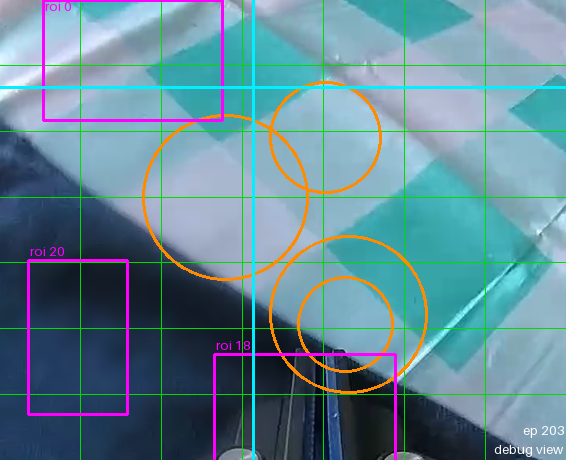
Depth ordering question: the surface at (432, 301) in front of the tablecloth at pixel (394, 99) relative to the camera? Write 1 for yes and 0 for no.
1
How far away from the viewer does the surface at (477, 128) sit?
The camera is 18.8 centimetres from the surface at (477, 128).
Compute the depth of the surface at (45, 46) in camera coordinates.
21.3 centimetres.
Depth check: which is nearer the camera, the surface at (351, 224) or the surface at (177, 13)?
The surface at (351, 224), I think.
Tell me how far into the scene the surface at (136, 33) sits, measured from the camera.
Depth: 21.4 centimetres.
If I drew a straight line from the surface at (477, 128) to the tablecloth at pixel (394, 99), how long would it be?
Estimated: 3.7 centimetres.
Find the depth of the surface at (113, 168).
Maybe 17.0 centimetres.
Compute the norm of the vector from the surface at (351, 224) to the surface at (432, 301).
~3.6 centimetres
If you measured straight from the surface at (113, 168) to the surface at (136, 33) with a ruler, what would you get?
Somewhere around 8.5 centimetres.
